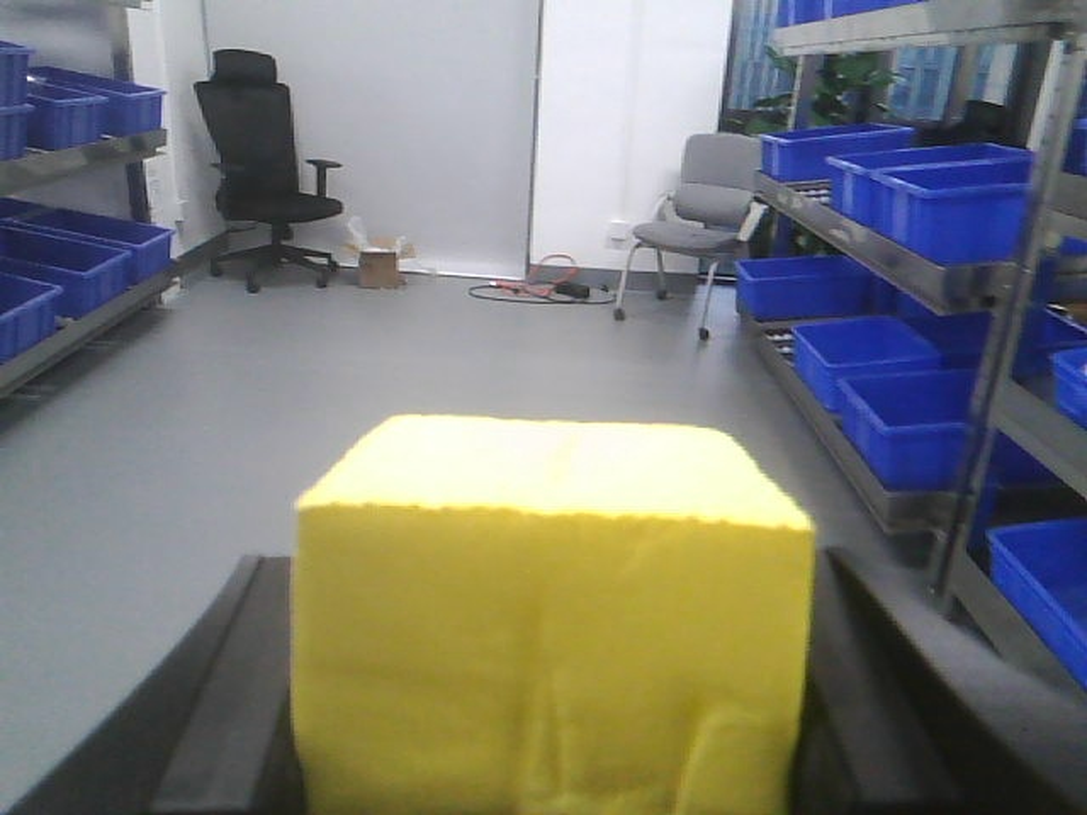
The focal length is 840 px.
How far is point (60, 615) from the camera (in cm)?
165.7
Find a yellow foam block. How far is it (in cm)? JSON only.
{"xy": [552, 612], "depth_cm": 7.8}
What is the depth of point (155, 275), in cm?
309.5
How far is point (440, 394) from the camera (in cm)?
278.7
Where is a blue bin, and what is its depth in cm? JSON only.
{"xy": [855, 347], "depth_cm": 256.5}
